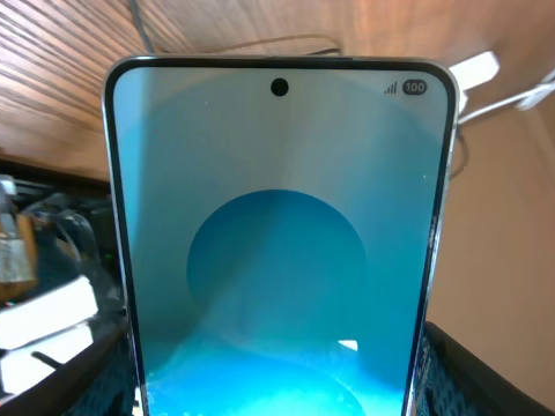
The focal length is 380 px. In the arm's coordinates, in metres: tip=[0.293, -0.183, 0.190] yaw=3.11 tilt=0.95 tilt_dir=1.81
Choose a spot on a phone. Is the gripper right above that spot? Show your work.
Phone: pixel (280, 154)
Spot straight below the gripper: (275, 341)
Gap right in the picture ≈ 0.015 m
Gap up in the picture ≈ 0.028 m
Picture right, in the arm's axes = (cos(yaw), sin(yaw)) = (cos(3.11), sin(3.11)) = (-1.000, 0.032)
Picture up, in the arm's axes = (-sin(yaw), cos(yaw)) = (-0.032, -1.000)
Move = gap right · picture right + gap up · picture up = 0.015 · (-1.000, 0.032) + 0.028 · (-0.032, -1.000) = (-0.016, -0.028) m
New position = tip + move = (0.293, -0.183) + (-0.016, -0.028) = (0.277, -0.211) m
Distance to move = √((-0.016)² + (-0.028)²) = 0.032 m
Lined up (within 0.02 m)? 0.032 ≥ 0.02, so no
